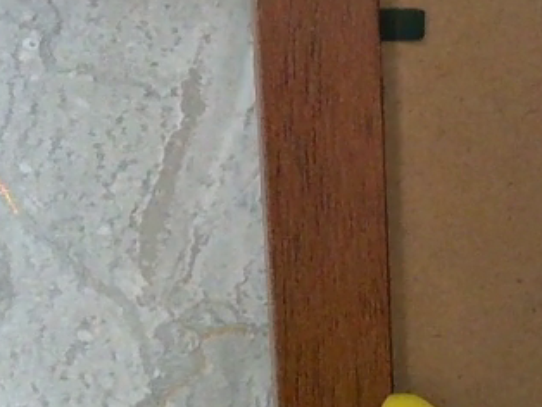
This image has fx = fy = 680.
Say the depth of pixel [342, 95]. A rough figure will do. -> Roughly 96 mm
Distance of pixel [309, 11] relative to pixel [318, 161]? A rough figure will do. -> Roughly 21 mm
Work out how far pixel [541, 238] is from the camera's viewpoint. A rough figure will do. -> Roughly 108 mm
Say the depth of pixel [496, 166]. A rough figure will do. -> Roughly 107 mm
